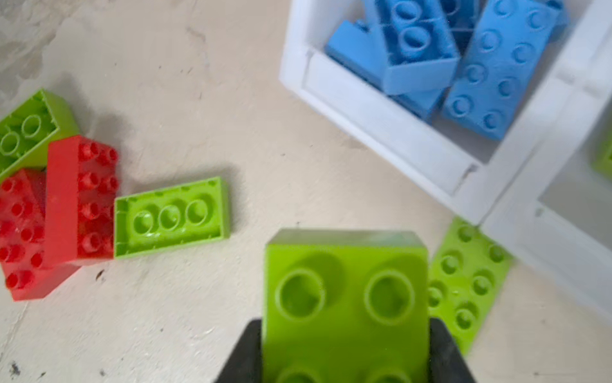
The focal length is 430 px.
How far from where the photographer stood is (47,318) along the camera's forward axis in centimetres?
27.7

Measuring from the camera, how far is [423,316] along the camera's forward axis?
3.25 inches

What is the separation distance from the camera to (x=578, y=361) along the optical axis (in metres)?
0.20

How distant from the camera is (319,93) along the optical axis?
0.703 ft

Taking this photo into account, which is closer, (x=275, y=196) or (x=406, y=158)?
(x=406, y=158)

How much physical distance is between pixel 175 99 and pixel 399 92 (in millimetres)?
151

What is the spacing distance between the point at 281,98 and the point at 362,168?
0.06 metres

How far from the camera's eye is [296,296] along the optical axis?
8.5 cm

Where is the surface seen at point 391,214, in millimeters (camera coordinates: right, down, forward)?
(46, 10, 234)

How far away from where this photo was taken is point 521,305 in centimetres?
21.3

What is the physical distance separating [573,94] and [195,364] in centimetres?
21.8

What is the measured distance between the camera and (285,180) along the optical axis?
25.1 cm

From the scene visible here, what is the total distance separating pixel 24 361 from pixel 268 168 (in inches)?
6.64

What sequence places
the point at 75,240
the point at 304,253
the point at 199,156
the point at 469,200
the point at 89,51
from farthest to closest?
the point at 89,51 → the point at 199,156 → the point at 75,240 → the point at 469,200 → the point at 304,253

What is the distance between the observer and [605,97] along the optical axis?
0.459 ft

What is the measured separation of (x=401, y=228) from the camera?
0.23 m

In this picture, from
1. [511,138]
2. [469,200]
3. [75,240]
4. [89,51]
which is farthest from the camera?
[89,51]

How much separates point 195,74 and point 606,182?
0.24m

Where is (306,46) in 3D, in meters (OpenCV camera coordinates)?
(0.000, -0.067, 0.205)

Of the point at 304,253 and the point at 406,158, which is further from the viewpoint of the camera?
the point at 406,158

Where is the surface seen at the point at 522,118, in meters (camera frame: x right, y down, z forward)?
(0.080, -0.025, 0.151)

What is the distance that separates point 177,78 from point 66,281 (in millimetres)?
127

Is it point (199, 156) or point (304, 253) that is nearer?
point (304, 253)
